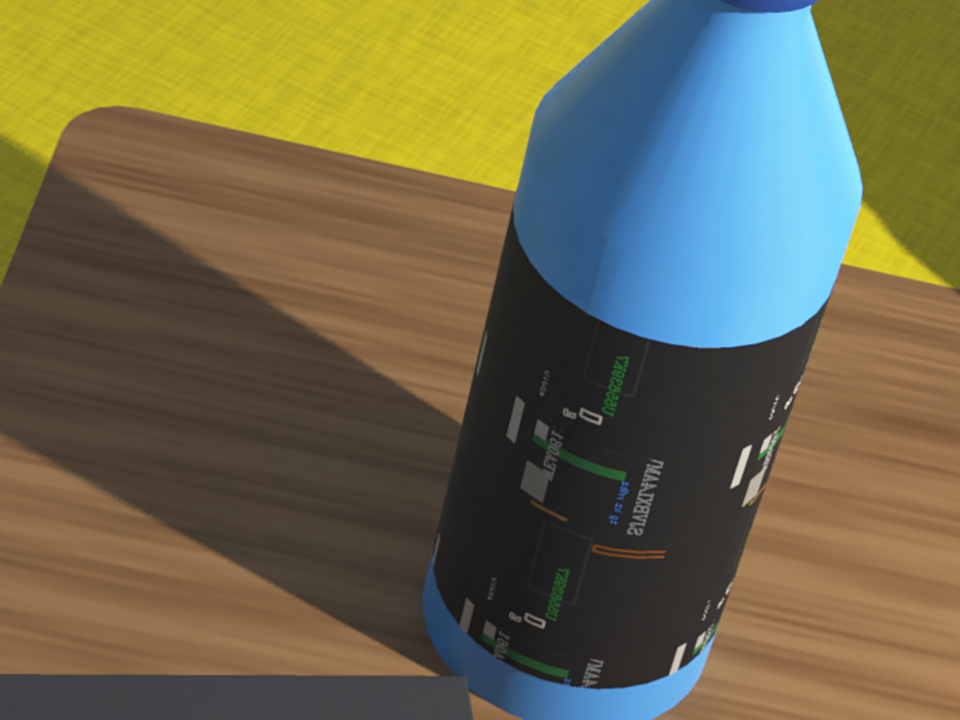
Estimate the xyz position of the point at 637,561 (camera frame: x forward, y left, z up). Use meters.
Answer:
(0.620, -0.034, -0.043)

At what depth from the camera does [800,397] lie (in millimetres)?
752

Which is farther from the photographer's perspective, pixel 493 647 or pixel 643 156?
pixel 493 647

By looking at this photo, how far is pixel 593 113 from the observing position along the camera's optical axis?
568mm

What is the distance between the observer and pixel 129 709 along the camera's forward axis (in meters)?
0.594

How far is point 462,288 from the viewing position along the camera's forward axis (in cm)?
76.1

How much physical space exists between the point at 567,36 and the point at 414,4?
45mm

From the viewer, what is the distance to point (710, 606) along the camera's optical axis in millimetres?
647

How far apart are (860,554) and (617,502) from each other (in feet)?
0.414

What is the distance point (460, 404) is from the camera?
729 millimetres

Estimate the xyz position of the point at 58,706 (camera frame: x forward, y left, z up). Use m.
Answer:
(0.592, 0.086, -0.070)

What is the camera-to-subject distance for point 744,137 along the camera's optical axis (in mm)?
557

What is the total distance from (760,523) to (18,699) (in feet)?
0.680

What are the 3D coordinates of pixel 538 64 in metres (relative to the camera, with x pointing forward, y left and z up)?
(0.836, -0.017, 0.085)

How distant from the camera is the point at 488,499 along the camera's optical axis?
2.060ft

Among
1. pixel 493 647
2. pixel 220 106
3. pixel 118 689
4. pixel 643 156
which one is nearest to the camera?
pixel 643 156

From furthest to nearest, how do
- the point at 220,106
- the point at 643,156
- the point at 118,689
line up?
1. the point at 220,106
2. the point at 118,689
3. the point at 643,156

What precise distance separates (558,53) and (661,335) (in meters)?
0.279

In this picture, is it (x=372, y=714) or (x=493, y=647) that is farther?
(x=493, y=647)

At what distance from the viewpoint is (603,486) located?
605mm

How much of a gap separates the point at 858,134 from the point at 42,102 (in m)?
0.233

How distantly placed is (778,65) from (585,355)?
0.238 ft

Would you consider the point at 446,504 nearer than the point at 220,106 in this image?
Yes
